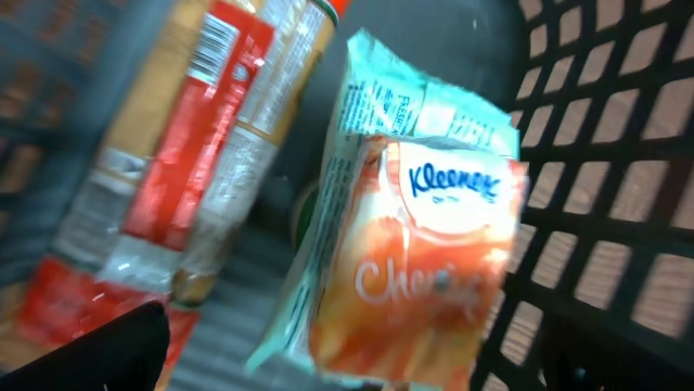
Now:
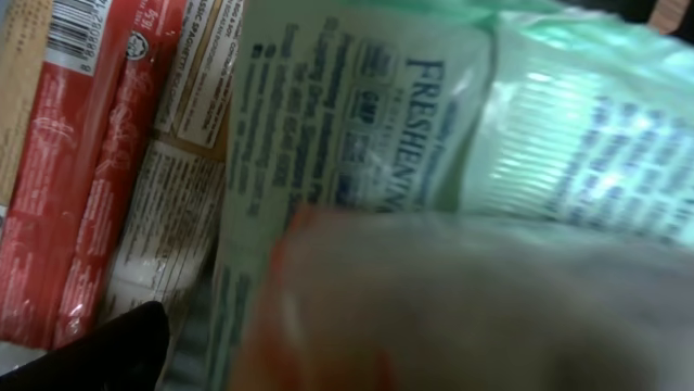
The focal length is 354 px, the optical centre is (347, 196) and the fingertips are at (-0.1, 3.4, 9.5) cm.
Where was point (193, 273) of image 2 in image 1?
[246, 212]
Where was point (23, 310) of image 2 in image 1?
[155, 218]
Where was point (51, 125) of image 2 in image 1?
[186, 110]
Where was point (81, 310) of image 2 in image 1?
[186, 223]
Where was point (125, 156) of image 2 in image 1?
[225, 133]
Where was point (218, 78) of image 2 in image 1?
[278, 95]
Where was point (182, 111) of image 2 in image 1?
[256, 111]
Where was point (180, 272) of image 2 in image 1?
[239, 210]
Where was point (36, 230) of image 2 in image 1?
[169, 171]
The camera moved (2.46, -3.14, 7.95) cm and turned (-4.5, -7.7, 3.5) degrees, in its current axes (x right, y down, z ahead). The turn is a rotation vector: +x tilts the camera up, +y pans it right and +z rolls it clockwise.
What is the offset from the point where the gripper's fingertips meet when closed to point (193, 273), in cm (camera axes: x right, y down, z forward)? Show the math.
Match in image 1: (246, 212)
Lens distortion: small
With the camera's turn undone = (246, 212) rotated by (4.5, 7.7, -3.5) degrees = (296, 189)
Shift in x = 296 - 193 = 103 px
Pixels from centre = 296 - 347 = -51 px
Depth = (focal length * move right - pixels from centre * move ahead) / shift = (354 * 2.46 - (-51) * 7.95) / 103 = (870.84 - (-405.45)) / 103 = 1276.29 / 103 = 12.4 cm
Right of the camera = (x - centre x) * depth / focal length = (193 - 347) * 12.4 / 354 = -5.4 cm
Down from the camera = (y - centre y) * depth / focal length = (273 - 196) * 12.4 / 354 = 2.7 cm
Offset = (right, down, depth) - fingertips = (-5.4, 2.7, 12.4) - (-0.1, 3.4, 9.5) = (-5.3, -0.7, 2.9) cm
Between the fingers? no
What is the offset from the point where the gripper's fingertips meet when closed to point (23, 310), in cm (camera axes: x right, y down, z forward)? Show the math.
Match in image 1: (155, 218)
Lens distortion: small
With the camera's turn undone = (155, 218) rotated by (4.5, 7.7, -3.5) degrees = (214, 199)
Shift in x = 214 - 23 = 191 px
Pixels from centre = 214 - 347 = -133 px
Depth = (focal length * move right - pixels from centre * move ahead) / shift = (354 * 2.46 - (-133) * 7.95) / 191 = (870.84 - (-1057.35)) / 191 = 1928.19 / 191 = 10.1 cm
Right of the camera ≈ -9.4 cm
Down from the camera ≈ 3.3 cm
Offset = (right, down, depth) - fingertips = (-9.4, 3.3, 10.1) - (-0.1, 3.4, 9.5) = (-9.3, -0.1, 0.6) cm
Between the fingers? no
